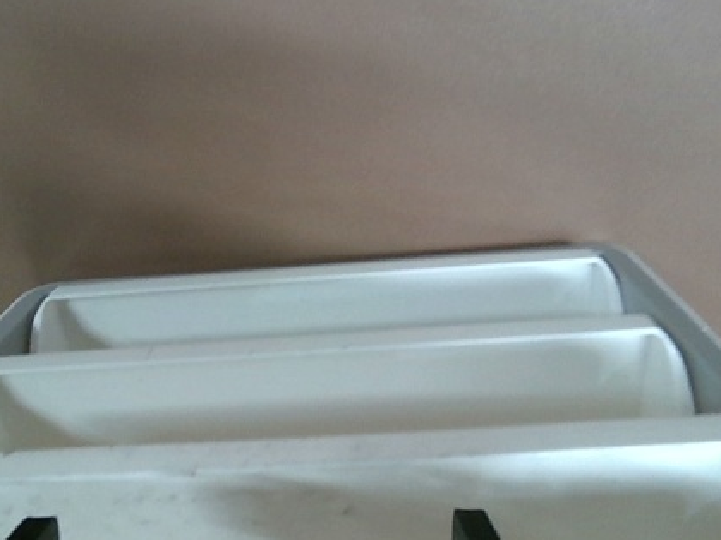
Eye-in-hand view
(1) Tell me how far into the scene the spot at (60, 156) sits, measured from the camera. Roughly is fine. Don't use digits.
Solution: Twenty-nine centimetres.
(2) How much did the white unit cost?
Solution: The photo can't show what it cost, so I can't tell.
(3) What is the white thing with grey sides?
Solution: It looks like a tiered plastic unit with stacked trays or drawers.
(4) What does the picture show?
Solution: A blurry close view of a white, tiered plastic unit with grey sides against a plain brownish surface, with two dark tips at the bottom edge.
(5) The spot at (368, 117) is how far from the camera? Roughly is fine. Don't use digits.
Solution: Twenty-eight centimetres.
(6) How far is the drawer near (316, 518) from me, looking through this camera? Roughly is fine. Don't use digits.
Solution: Seventeen centimetres.
